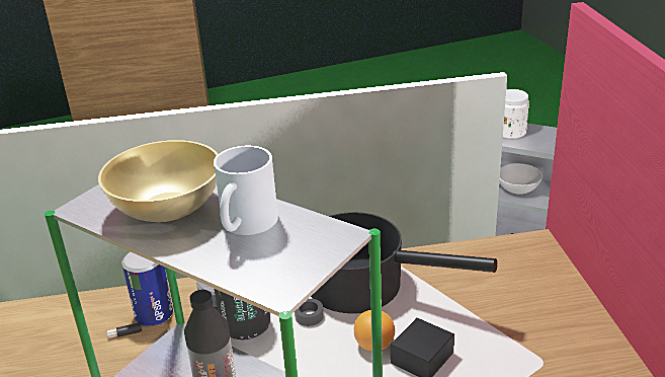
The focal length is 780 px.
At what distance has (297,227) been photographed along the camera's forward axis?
961 millimetres

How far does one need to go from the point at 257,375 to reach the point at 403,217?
72.0 cm

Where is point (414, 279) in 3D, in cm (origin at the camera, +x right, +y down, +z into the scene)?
(14.5, 16.1, 138.5)

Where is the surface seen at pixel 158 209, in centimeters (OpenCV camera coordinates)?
(-20.9, 2.5, 93.1)

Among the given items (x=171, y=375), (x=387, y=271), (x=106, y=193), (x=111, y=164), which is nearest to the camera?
(x=106, y=193)

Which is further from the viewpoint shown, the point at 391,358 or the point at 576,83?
the point at 576,83

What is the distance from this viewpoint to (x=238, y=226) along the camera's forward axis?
935 mm

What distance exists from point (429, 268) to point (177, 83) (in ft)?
4.009

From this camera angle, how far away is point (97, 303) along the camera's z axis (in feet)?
4.489

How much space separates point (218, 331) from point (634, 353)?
0.638 m

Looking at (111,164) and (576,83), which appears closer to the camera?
(111,164)

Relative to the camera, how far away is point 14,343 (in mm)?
1289

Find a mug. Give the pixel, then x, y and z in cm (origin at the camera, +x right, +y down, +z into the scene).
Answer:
(246, 190), at (-10.2, 0.2, 91.9)

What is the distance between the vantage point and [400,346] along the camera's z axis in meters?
1.184

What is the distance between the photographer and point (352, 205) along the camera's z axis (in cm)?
177.7

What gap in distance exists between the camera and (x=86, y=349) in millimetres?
1132

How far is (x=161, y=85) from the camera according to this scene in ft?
7.673

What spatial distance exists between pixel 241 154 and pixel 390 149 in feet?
2.581

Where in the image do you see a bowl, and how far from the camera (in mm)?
(160, 179), 1051 mm
